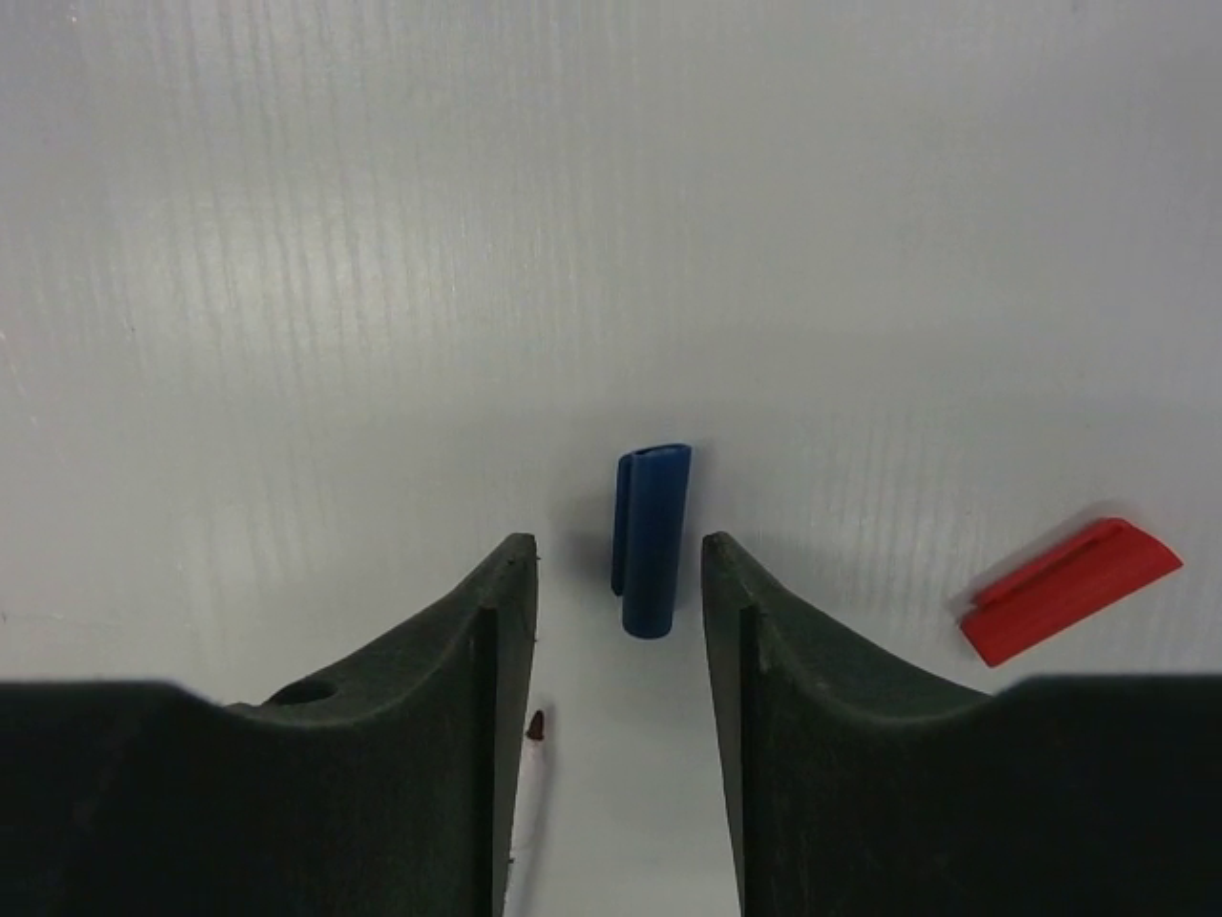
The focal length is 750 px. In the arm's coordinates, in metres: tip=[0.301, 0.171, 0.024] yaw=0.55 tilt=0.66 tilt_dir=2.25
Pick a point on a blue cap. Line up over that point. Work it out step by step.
Blue cap: pixel (650, 539)
Going straight down, the gripper lands at: (621, 539)
Gap right in the image: about 0.006 m
Gap up in the image: about 0.000 m
Image right, in the arm's axes = (cos(yaw), sin(yaw)) = (cos(0.55), sin(0.55)) = (0.853, 0.523)
Image up, in the arm's axes = (-sin(yaw), cos(yaw)) = (-0.523, 0.853)
Move = gap right * image right + gap up * image up = 0.006 * (0.853, 0.523) + 0.000 * (-0.523, 0.853) = (0.005, 0.003) m
Target = tip + move = (0.301, 0.171) + (0.005, 0.003) = (0.306, 0.174) m
Length of the move = sqrt(0.005^2 + 0.003^2) = 0.006 m
Lined up to begin with (within 0.02 m)? 0.006 < 0.02, so yes
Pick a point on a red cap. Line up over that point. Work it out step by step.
Red cap: pixel (1070, 589)
Going straight down, the gripper lands at: (621, 539)
Gap right in the image: about 0.090 m
Gap up in the image: about -0.008 m
Image right, in the arm's axes = (cos(yaw), sin(yaw)) = (cos(0.55), sin(0.55)) = (0.853, 0.523)
Image up, in the arm's axes = (-sin(yaw), cos(yaw)) = (-0.523, 0.853)
Move = gap right * image right + gap up * image up = 0.090 * (0.853, 0.523) + (-0.008) * (-0.523, 0.853) = (0.081, 0.040) m
Target = tip + move = (0.301, 0.171) + (0.081, 0.040) = (0.382, 0.211) m
Length of the move = sqrt(0.081^2 + 0.040^2) = 0.090 m
Lined up to begin with (within 0.02 m)? 0.090 >= 0.02, so no
